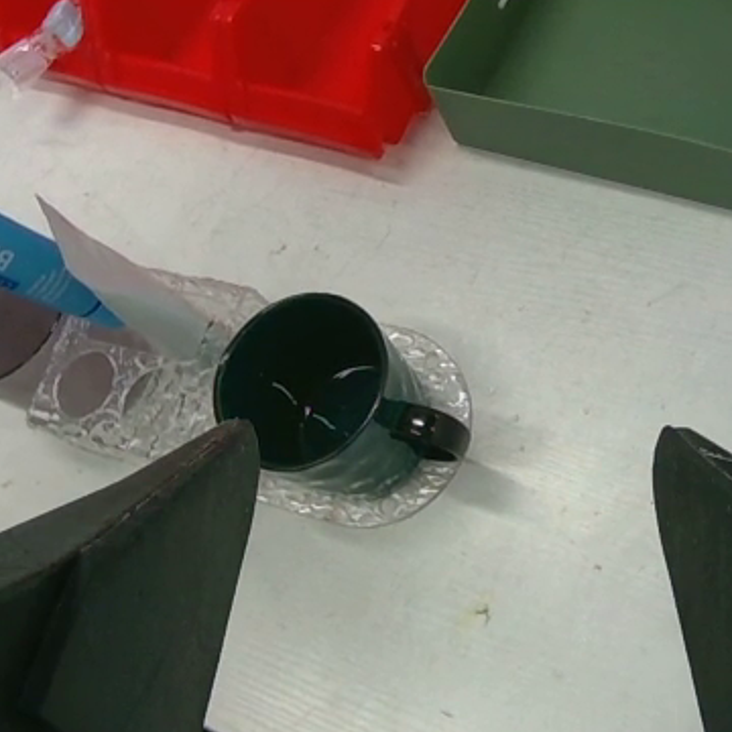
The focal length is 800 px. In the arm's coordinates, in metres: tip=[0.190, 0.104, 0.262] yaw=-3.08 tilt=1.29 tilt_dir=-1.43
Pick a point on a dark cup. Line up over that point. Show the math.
Dark cup: at (312, 373)
Where the gripper would land: (607, 591)
Error right in the picture ≈ -0.148 m
Error up in the picture ≈ 0.114 m
Picture right, in the arm's axes = (cos(yaw), sin(yaw)) = (cos(-3.08), sin(-3.08)) = (-0.998, -0.062)
Picture up, in the arm's axes = (-sin(yaw), cos(yaw)) = (0.062, -0.998)
Move = error right × picture right + error up × picture up = -0.148 × (-0.998, -0.062) + 0.114 × (0.062, -0.998) = (0.155, -0.105) m
New position = tip + move = (0.190, 0.104) + (0.155, -0.105) = (0.345, -0.001) m
Length of the move = √(0.155² + (-0.105)²) = 0.187 m
Lined up to begin with (within 0.02 m)? 0.187 ≥ 0.02, so no
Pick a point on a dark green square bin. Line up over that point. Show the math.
Dark green square bin: at (641, 29)
Where the gripper would land: (607, 591)
Error right in the picture ≈ 0.044 m
Error up in the picture ≈ 0.341 m
Picture right, in the arm's axes = (cos(yaw), sin(yaw)) = (cos(-3.08), sin(-3.08)) = (-0.998, -0.062)
Picture up, in the arm's axes = (-sin(yaw), cos(yaw)) = (0.062, -0.998)
Move = error right × picture right + error up × picture up = 0.044 × (-0.998, -0.062) + 0.341 × (0.062, -0.998) = (-0.023, -0.343) m
New position = tip + move = (0.190, 0.104) + (-0.023, -0.343) = (0.167, -0.239) m
Length of the move = √((-0.023)² + (-0.343)²) = 0.344 m
Lined up to begin with (within 0.02 m)? 0.344 ≥ 0.02, so no
